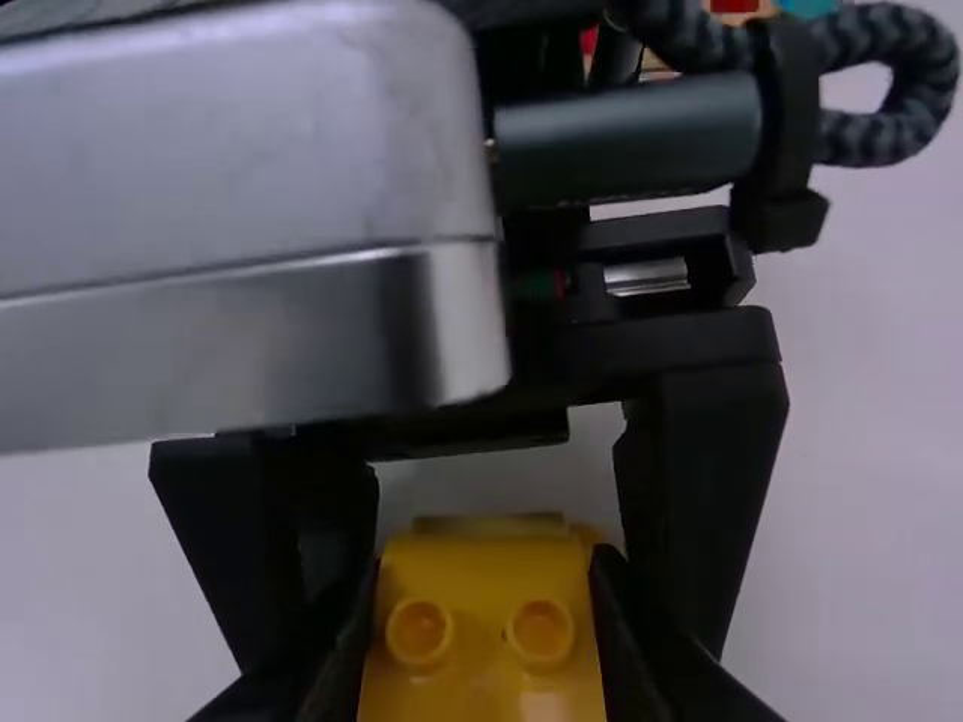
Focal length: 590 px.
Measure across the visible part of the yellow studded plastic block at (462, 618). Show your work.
True size: about 3.2 cm
Edges: (376, 618), (592, 618)
Size in pixels = 592 - 376 = 216 px
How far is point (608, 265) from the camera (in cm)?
10.2
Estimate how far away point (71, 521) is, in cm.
16.9
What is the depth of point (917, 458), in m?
0.15
